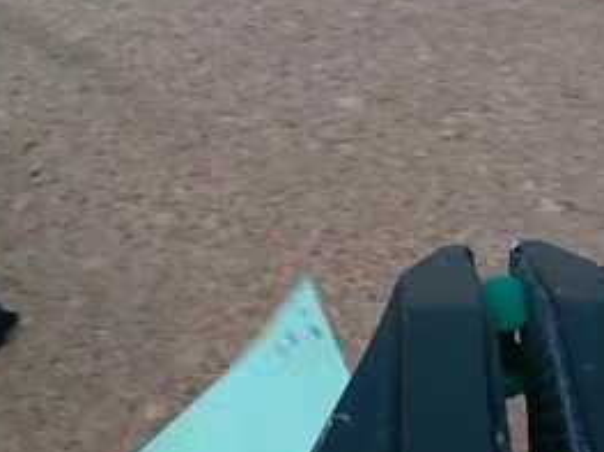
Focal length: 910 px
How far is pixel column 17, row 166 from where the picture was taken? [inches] 7.8
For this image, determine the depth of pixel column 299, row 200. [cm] 18.4
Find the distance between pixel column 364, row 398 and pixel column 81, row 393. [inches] 3.7
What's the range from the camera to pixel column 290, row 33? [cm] 22.8
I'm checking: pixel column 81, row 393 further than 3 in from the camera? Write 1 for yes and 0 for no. 1
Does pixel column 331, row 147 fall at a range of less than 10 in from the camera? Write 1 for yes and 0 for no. 1
